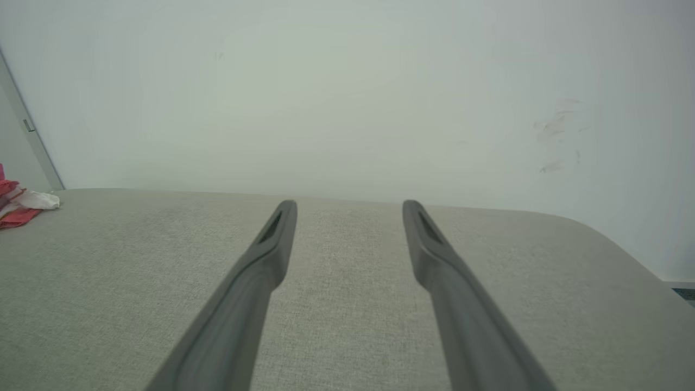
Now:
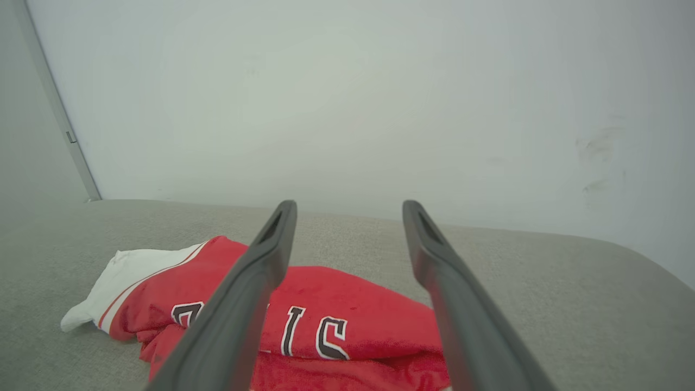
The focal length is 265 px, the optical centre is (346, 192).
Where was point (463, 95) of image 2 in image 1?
[430, 79]
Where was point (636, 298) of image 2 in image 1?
[579, 263]
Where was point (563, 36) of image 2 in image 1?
[522, 22]
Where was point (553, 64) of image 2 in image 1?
[513, 50]
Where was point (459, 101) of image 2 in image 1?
[426, 85]
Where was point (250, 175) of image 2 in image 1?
[221, 160]
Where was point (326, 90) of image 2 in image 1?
[295, 74]
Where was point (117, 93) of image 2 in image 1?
[76, 76]
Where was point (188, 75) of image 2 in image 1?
[152, 57]
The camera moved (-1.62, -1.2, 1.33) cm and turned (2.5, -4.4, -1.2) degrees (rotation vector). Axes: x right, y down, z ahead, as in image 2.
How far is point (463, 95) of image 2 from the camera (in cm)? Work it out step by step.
In image 1: (430, 79)
Lens distortion: small
Corrected for the turn = (430, 79) rotated by (-2.5, 4.4, 1.2) degrees = (454, 91)
Shift in x = 454 - 463 = -9 px, too small to triangulate
Depth by eye ≈ 53.7 cm
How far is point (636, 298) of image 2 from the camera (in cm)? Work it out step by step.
In image 1: (579, 263)
Lens distortion: too large to triangulate
Depth by eye ≈ 28.1 cm
